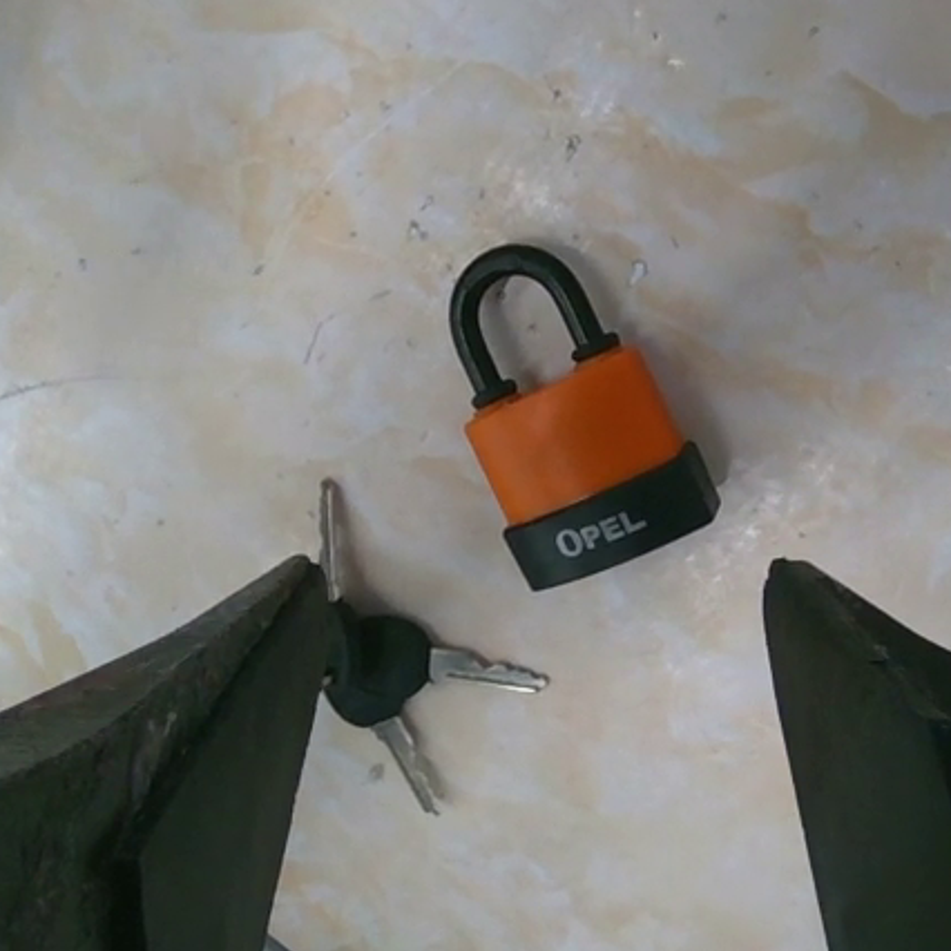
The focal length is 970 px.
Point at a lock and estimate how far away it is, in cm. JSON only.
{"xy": [594, 469], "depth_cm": 20.6}
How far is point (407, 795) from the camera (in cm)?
27.7
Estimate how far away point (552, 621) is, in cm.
24.5
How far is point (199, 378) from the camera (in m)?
0.247
